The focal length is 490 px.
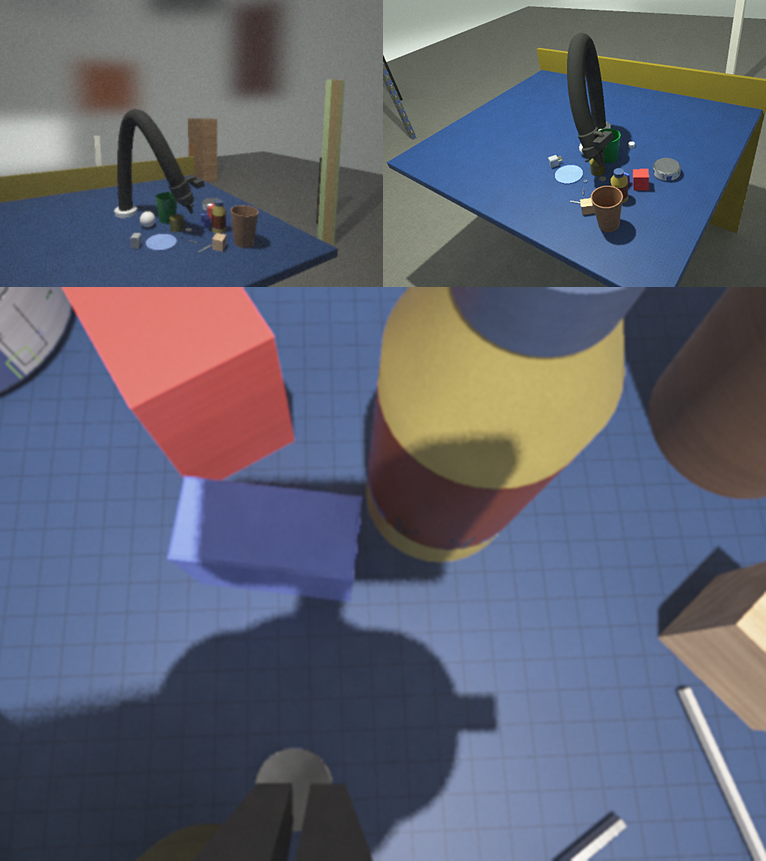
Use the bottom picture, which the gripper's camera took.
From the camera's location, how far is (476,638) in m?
0.163

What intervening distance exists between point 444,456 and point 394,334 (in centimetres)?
2.6

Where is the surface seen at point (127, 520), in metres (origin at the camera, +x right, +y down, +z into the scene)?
(-0.087, -0.018, 0.163)

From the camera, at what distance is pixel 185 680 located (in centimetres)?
15.3

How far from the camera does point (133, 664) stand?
15.2 cm

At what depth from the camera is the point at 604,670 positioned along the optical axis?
164 mm

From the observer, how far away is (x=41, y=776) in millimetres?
143

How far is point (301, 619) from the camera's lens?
160mm

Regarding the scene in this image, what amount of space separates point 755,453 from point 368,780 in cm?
15.0

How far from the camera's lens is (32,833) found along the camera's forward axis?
0.139 metres

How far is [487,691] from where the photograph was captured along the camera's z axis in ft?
0.523

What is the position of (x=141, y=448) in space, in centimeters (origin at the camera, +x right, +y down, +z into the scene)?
(-8.5, -4.4, 16.9)

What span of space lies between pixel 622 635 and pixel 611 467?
0.059 meters

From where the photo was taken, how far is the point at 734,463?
0.529ft

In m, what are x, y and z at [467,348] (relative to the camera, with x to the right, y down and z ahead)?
(0.014, -0.038, 0.084)
